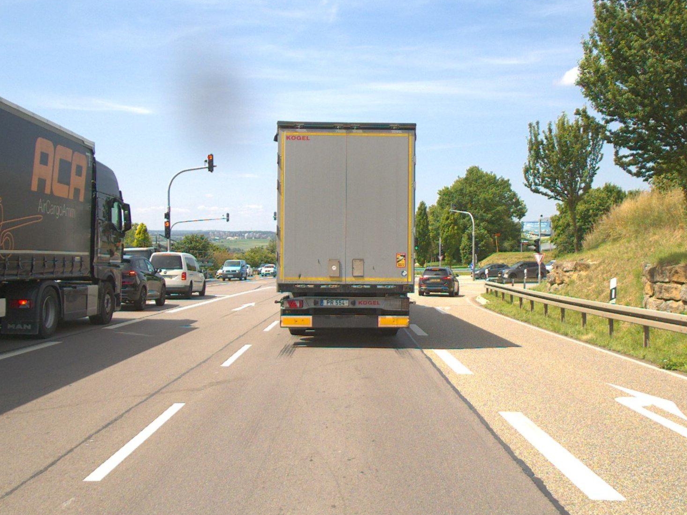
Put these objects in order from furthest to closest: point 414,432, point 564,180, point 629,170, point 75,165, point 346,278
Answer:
point 564,180
point 629,170
point 75,165
point 346,278
point 414,432

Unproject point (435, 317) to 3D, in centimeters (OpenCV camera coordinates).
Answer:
(274, 170, 2263)

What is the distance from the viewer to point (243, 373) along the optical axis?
10517 millimetres

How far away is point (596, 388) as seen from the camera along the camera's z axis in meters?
9.67

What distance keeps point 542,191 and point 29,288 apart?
2212 centimetres

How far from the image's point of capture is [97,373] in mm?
10439

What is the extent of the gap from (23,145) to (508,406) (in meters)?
9.52

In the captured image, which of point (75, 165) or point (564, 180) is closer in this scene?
point (75, 165)

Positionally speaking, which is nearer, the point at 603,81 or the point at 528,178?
the point at 603,81

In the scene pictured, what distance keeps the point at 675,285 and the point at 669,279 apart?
0.29 metres

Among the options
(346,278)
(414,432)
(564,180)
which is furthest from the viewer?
(564,180)

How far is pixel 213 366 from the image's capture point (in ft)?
37.2

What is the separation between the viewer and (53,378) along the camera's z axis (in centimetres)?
989

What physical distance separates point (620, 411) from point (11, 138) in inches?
400

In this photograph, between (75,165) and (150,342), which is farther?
(75,165)

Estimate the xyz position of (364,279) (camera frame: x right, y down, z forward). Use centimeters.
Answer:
(38, 38, 1369)

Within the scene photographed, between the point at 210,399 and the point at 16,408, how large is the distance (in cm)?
200

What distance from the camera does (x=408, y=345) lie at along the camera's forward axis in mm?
14286

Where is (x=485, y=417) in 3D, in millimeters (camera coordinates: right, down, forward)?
(1456, 1562, 7738)

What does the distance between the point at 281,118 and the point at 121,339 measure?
17.1ft

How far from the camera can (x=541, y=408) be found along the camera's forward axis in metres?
8.27

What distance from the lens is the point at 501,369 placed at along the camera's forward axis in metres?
11.3

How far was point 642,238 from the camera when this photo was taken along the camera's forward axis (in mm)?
26000
